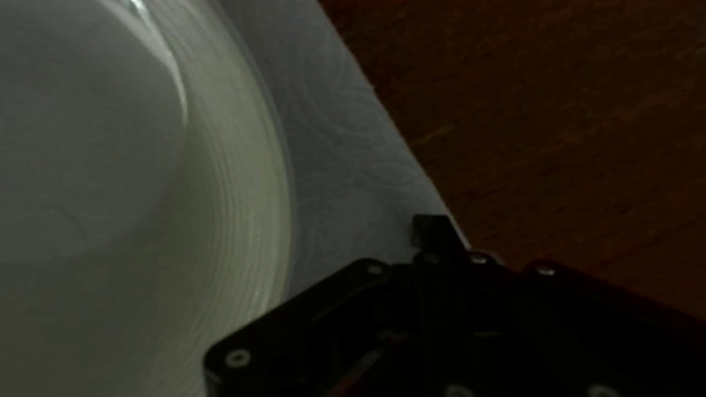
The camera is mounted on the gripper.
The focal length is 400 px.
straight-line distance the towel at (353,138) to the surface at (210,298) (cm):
8.3
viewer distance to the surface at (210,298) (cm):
15.6
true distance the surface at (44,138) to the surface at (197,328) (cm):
8.6
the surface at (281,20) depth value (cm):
14.4
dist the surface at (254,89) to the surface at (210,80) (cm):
1.4
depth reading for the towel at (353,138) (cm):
15.8
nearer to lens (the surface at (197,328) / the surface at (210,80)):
surface at (210,80)
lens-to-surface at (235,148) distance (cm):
14.2
